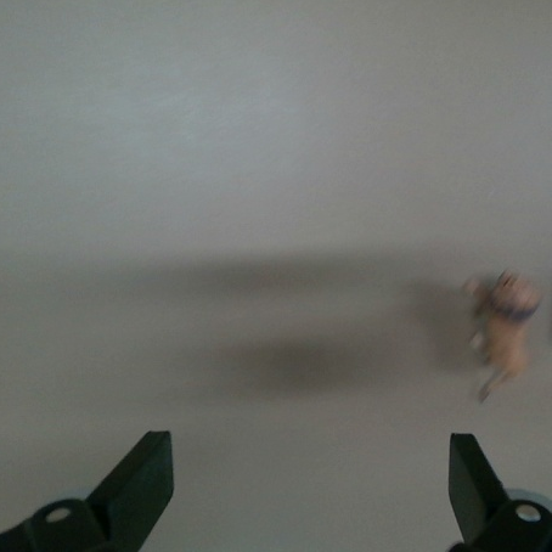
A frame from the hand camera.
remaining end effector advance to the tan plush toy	20.8 centimeters
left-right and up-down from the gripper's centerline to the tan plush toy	14.2 centimeters to the right; 1.4 centimeters up
